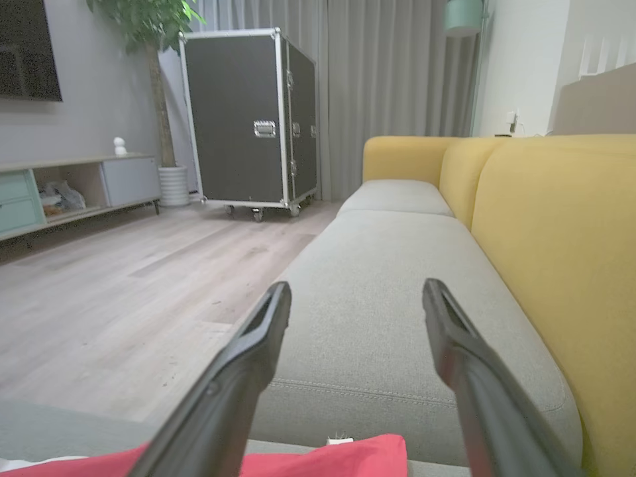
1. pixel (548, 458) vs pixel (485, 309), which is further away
Pixel (485, 309), by depth.
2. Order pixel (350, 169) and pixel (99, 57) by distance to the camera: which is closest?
I'd say pixel (99, 57).
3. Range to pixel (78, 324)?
Its depth is about 1.26 metres.
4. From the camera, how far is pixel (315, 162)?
The depth is 3.29 metres.
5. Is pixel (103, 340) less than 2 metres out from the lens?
yes
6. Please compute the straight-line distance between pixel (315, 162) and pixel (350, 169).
It comes to 0.42 metres.
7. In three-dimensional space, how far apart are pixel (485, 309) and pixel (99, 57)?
Around 3.33 metres.
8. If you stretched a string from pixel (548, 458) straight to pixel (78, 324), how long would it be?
It comes to 1.54 metres.
